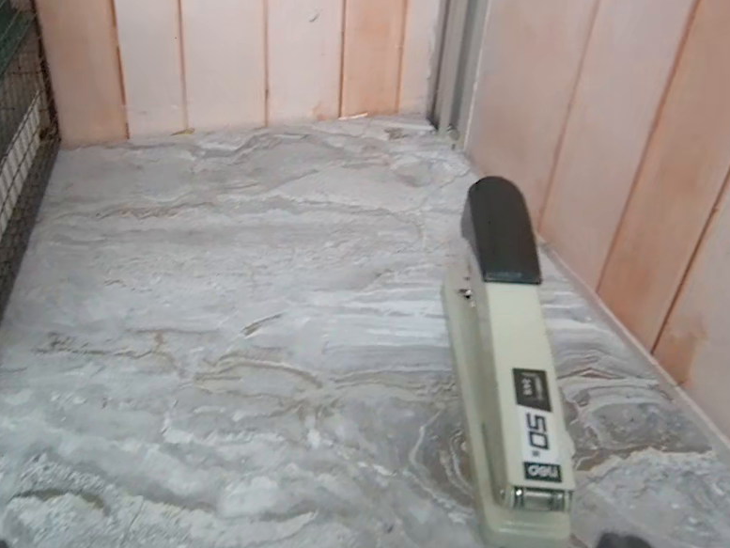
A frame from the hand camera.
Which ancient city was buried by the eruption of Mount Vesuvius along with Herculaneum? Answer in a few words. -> Pompeii
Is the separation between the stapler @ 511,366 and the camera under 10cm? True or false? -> False.
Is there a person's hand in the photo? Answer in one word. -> No
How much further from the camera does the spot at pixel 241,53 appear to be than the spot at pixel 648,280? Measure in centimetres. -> 9.7cm.
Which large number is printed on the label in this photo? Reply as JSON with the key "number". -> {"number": 50}
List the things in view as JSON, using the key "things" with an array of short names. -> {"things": ["stapler", "grey marble-patterned surface", "wooden plank walls", "dark wire mesh"]}
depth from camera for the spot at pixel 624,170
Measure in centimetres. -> 40.2cm.
